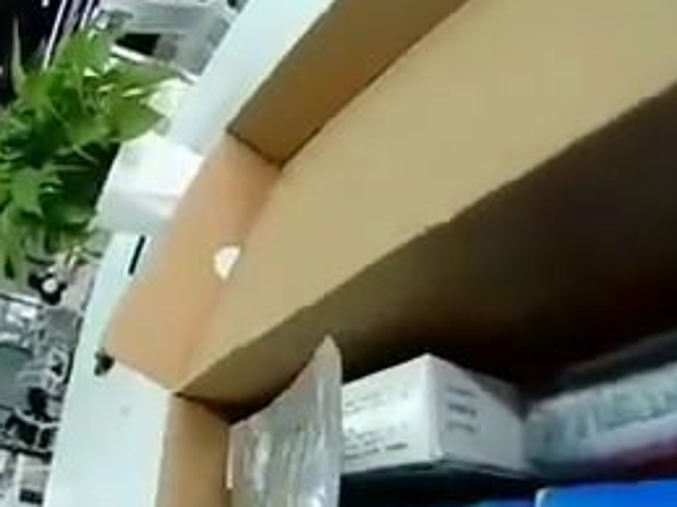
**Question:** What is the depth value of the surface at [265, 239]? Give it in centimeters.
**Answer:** The depth is 24.8 cm.

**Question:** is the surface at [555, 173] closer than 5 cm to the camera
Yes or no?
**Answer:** no

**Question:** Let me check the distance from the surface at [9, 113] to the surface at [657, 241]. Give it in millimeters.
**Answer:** They're about 703 mm apart.

